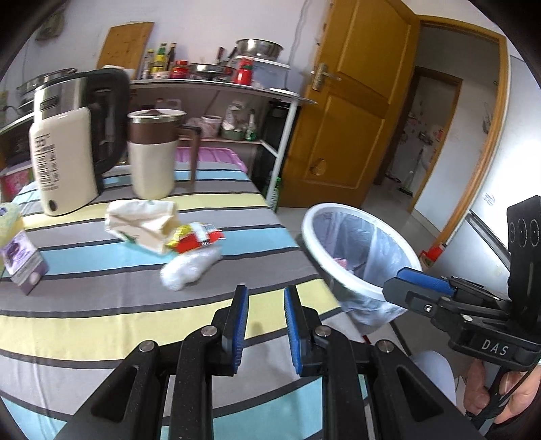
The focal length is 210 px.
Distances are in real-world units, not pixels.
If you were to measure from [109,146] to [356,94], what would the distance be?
4.351ft

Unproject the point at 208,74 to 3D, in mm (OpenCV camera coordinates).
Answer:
(-272, -741, 710)

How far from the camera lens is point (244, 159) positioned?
4.527 feet

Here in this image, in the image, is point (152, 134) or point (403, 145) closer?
point (152, 134)

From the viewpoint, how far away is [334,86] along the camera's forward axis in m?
0.926

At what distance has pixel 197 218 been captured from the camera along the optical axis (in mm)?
283

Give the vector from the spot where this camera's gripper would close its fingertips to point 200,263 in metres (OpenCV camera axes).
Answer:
(-0.067, -0.008, 0.067)

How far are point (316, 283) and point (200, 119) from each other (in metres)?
1.151

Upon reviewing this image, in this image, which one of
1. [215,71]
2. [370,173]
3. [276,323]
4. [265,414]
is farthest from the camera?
[370,173]

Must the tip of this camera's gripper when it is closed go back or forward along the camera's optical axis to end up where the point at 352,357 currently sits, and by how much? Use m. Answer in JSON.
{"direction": "back", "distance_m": 0.069}

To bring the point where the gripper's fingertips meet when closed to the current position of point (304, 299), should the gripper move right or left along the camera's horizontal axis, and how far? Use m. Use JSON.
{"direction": "right", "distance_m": 0.040}

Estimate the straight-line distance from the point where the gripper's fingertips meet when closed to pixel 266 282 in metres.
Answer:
0.095

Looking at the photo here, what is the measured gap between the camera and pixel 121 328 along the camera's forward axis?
13.7 centimetres

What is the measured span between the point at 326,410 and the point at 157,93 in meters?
1.358

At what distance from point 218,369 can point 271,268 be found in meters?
0.179

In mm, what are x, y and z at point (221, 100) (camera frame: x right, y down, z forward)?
(-294, -864, 1092)

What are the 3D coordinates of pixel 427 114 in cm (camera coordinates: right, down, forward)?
(262.2, -200.6, 221.7)

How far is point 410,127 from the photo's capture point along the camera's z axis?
2335mm

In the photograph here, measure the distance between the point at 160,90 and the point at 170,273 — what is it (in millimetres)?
1225

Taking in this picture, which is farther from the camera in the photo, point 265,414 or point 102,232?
point 102,232

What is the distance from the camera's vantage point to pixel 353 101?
1.018 m

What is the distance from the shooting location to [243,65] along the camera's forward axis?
68.9 cm

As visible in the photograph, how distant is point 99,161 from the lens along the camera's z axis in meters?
0.242

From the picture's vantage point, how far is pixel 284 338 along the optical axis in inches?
6.90

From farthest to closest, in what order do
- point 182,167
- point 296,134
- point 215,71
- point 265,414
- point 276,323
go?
point 296,134
point 215,71
point 182,167
point 276,323
point 265,414

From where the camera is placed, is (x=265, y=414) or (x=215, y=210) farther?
(x=215, y=210)

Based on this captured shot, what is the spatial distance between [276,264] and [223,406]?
17.1 cm
